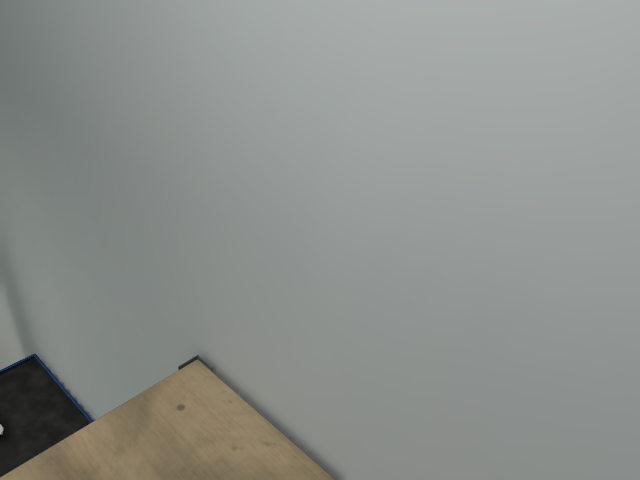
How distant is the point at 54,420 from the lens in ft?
5.32

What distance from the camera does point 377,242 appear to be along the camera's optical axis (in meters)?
0.57

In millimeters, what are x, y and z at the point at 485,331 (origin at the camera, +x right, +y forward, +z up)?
(142, 520, -79)

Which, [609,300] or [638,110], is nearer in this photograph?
[638,110]

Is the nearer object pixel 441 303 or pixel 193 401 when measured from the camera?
pixel 441 303

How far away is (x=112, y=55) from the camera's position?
0.80 metres

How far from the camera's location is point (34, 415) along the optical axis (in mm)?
1633

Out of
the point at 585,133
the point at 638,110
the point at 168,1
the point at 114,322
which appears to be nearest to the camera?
the point at 638,110

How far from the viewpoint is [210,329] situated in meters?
0.90

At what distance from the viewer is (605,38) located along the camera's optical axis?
14.32 inches

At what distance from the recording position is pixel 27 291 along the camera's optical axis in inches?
63.51

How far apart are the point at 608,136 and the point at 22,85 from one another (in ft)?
3.31

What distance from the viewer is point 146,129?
2.659 ft

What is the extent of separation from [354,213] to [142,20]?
364 mm

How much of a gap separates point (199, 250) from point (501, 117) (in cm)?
50.9

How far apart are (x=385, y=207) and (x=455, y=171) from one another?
8.8 centimetres

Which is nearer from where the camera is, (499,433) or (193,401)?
(499,433)

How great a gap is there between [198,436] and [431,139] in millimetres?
559

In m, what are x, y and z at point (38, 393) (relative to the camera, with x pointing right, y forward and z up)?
(-0.790, 1.697, -0.431)

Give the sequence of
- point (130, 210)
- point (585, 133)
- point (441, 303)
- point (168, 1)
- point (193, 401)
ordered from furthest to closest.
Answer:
point (130, 210) > point (193, 401) > point (168, 1) > point (441, 303) > point (585, 133)

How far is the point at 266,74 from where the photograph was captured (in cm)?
59.5

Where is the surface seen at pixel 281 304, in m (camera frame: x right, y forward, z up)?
(-0.047, 0.737, -0.079)

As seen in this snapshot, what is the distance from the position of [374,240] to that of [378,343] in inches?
4.78
